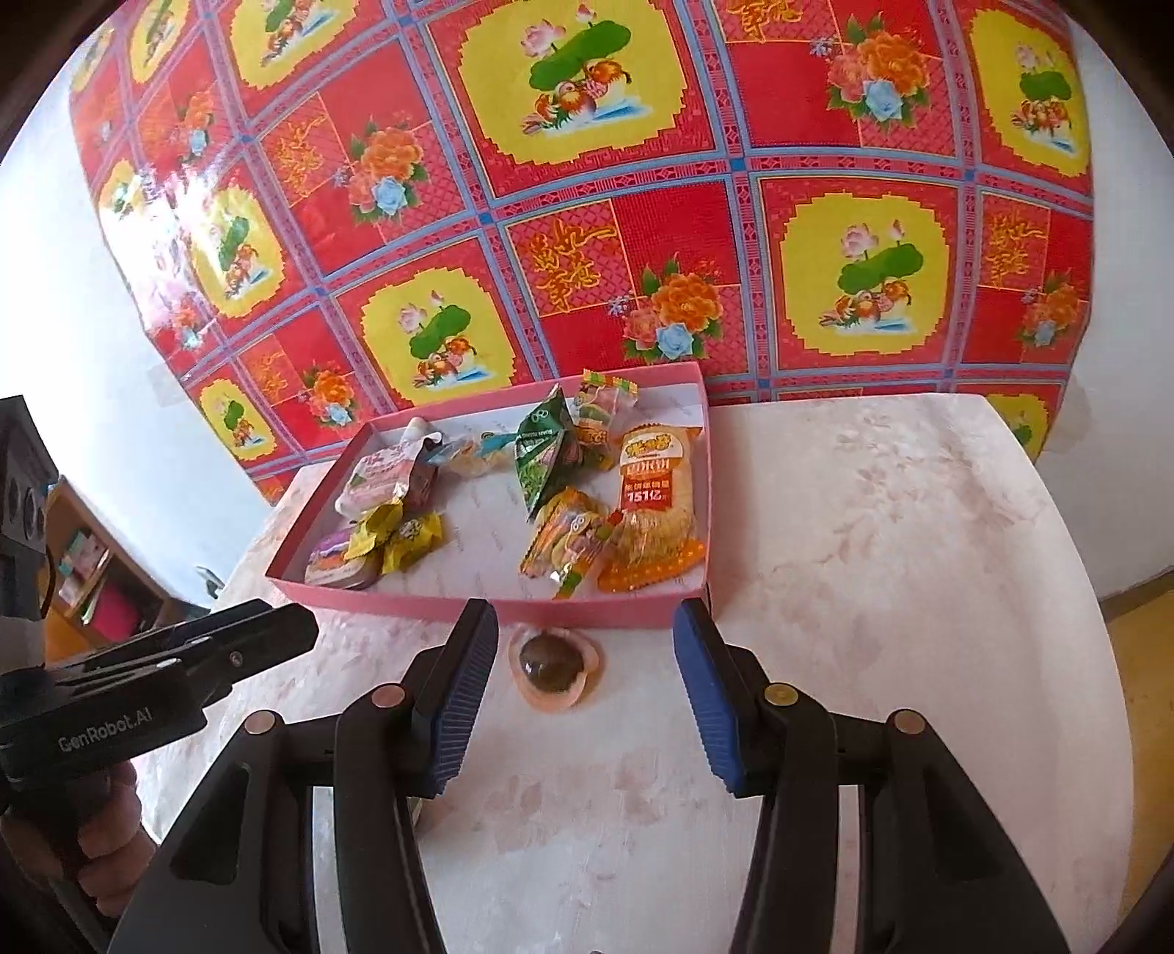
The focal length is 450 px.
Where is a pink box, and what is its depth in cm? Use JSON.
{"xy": [486, 531], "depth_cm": 26.0}
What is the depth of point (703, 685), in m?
0.09
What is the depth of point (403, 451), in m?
0.30
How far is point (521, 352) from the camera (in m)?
0.29
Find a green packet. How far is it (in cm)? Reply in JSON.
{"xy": [548, 452], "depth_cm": 24.4}
